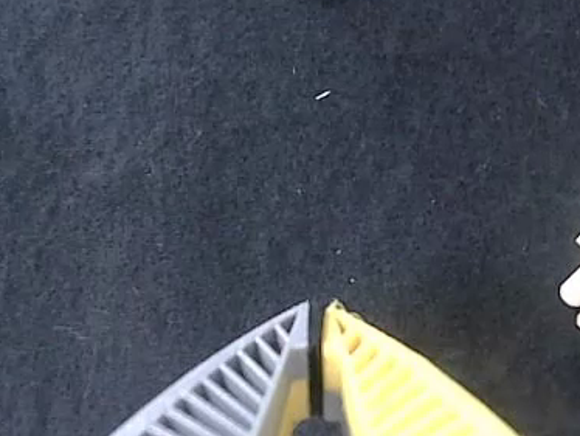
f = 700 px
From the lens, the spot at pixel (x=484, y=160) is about 6.1 inches away.
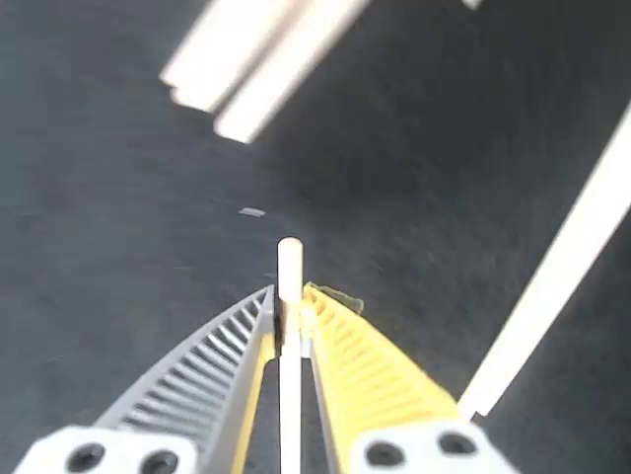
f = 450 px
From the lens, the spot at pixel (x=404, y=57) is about 5.4 inches away.
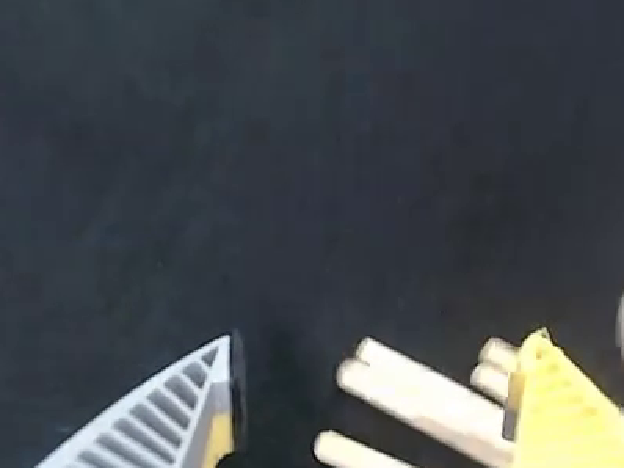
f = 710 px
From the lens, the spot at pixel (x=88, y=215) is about 5.3 inches away.
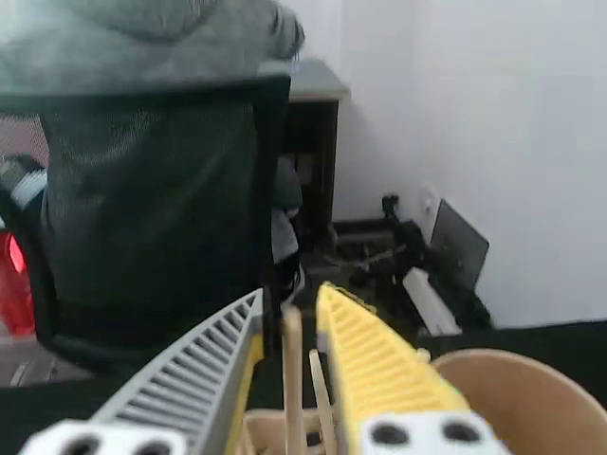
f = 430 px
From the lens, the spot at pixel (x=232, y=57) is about 22.8 inches away.
